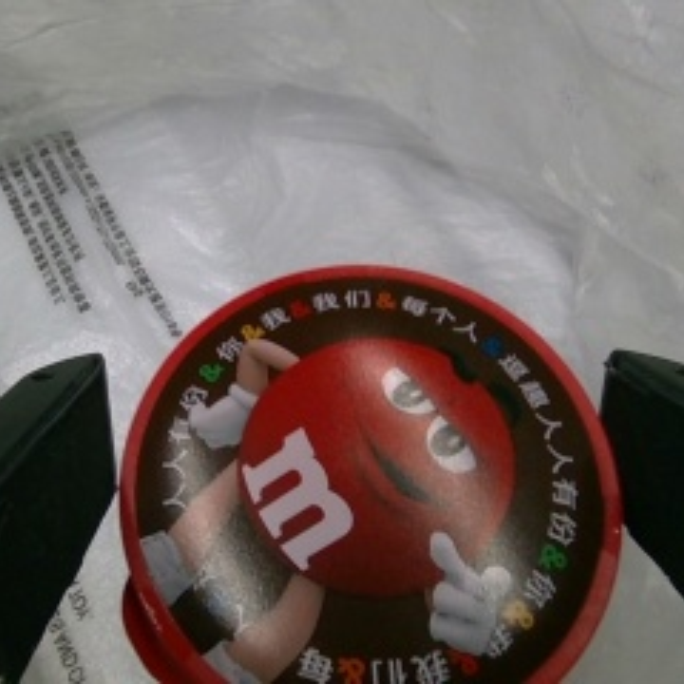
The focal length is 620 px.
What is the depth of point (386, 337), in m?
0.086
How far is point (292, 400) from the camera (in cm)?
8.2
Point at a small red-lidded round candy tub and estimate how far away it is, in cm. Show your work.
Position in the image: (366, 483)
Edges: (123, 477), (613, 471)
Size in pixels = √((613 - 123)² + (477 - 471)²) = 490 px
True size ≈ 5.9 cm
Distance = focal length · true size / size in pixels = 620 · 5.9 / 490 = 7.5 cm
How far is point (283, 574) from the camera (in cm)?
7.1
